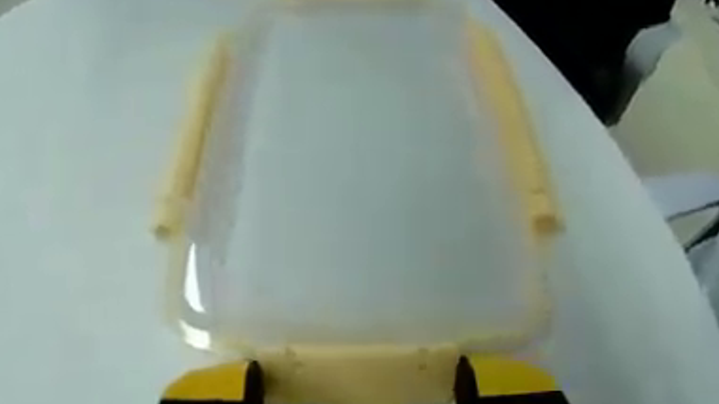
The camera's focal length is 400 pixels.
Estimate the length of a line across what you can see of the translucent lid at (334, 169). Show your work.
Real size ≈ 13.5 cm
Edge pixels: (197, 169), (508, 169)
Size in the image = 508 − 197 = 311 px
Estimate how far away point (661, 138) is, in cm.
110.1
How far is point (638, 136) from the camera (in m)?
1.104
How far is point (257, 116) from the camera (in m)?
0.182
